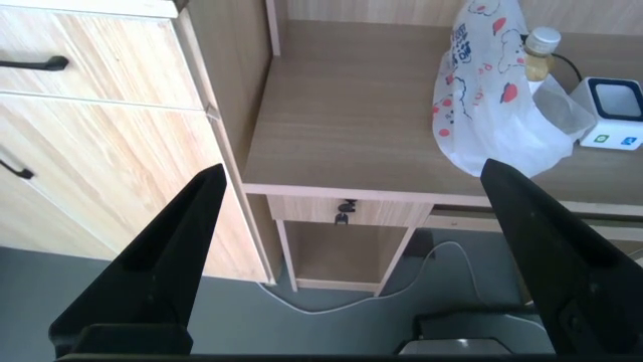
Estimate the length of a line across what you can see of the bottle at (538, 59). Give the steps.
Actual size ≈ 4.6 cm
Edges: (525, 56), (554, 64)
Size in the image = √((554 - 525)² + (64 - 56)²) = 30 px
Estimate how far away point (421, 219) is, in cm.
62.2
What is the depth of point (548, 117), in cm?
57.7
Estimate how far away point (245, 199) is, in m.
0.647
